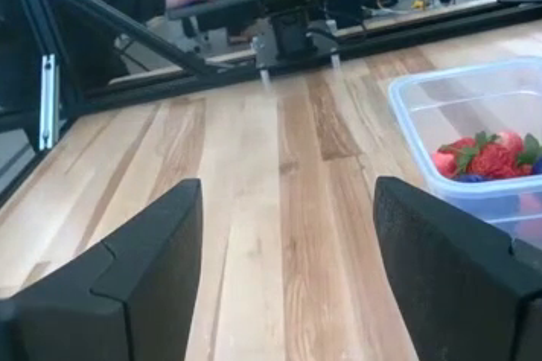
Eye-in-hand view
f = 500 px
**Question:** Which way is the red strawberry at <509, 139> from the fingertips, left or right, and how far?
**Answer:** 19.2 cm right

**Question:** With 45 cm more along my pointing direction, would I still be short of the red strawberry at <509, 139>? Reply YES or NO.
**Answer:** NO

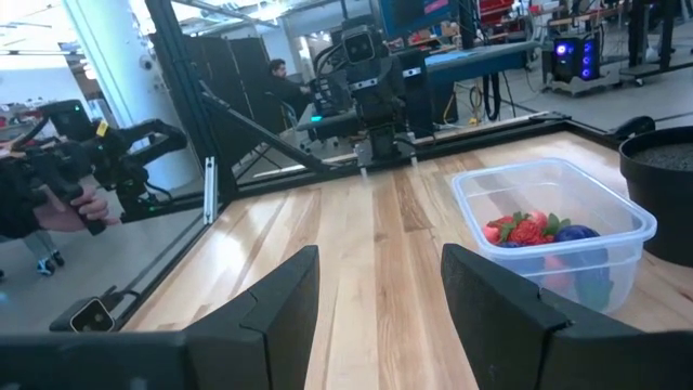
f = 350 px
**Question:** Which way is the black plant pot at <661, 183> from the fingertips, left or right, and how far?
**Answer:** 25.1 cm right

**Question:** With 30 cm more along my pointing direction, would I still be short of the red strawberry at <525, 234>? Reply YES or NO.
**Answer:** NO

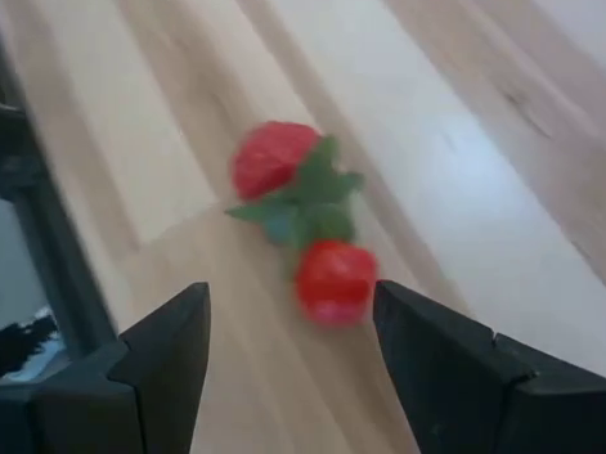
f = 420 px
**Question:** Which way is the red strawberry at <275, 145> from the fingertips, left or right, and how far?
**Answer:** 0.4 cm left

**Question:** With 4.2 cm more along my pointing direction, would I still be short of the red strawberry at <275, 145>? Reply YES or NO.
**Answer:** NO

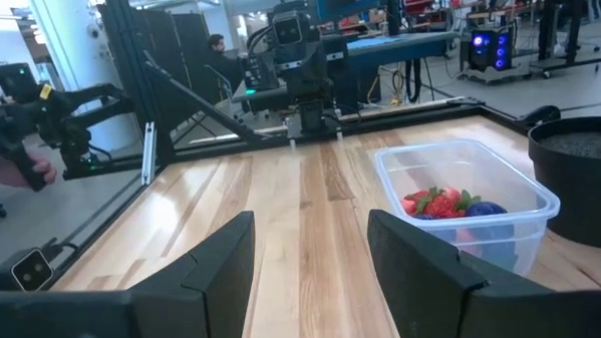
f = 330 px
**Question:** Which way is the black plant pot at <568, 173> from the fingertips, left or right, and how far?
**Answer:** 25.2 cm right

**Question:** With 9.6 cm more along my pointing direction, would I still be short of the black plant pot? Reply YES or NO.
**Answer:** YES

